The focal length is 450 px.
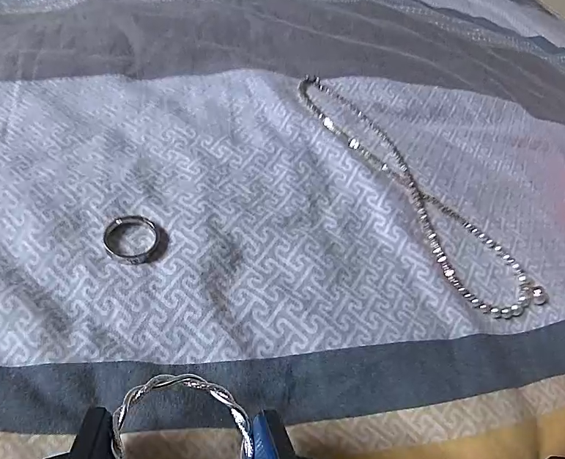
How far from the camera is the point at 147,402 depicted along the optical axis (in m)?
0.124

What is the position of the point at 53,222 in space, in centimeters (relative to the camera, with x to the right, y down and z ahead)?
(-8.7, -0.5, 15.8)

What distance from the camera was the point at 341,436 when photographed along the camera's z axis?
0.132 meters

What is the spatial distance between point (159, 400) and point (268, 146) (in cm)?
13.0

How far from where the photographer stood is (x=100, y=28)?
0.290 metres

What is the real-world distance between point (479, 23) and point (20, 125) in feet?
1.797

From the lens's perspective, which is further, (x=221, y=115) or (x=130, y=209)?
(x=221, y=115)

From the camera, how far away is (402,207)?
8.02 inches

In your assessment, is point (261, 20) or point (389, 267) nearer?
point (389, 267)

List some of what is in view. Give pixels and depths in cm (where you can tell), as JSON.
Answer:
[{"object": "twisted silver hoop earring", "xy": [184, 392]}, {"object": "silver ring", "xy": [132, 239]}, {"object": "striped bedspread", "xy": [25, 25], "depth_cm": 28.8}]

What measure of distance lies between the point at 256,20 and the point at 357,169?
18.3 centimetres

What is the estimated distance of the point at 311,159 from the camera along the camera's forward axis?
212mm

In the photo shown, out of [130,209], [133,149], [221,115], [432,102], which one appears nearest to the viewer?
[130,209]

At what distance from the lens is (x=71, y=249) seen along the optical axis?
15.2cm

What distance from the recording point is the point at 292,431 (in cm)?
13.0

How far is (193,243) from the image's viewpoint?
166 mm

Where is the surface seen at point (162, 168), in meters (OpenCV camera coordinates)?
(-0.051, -0.027, 0.190)

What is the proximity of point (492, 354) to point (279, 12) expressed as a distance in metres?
0.302
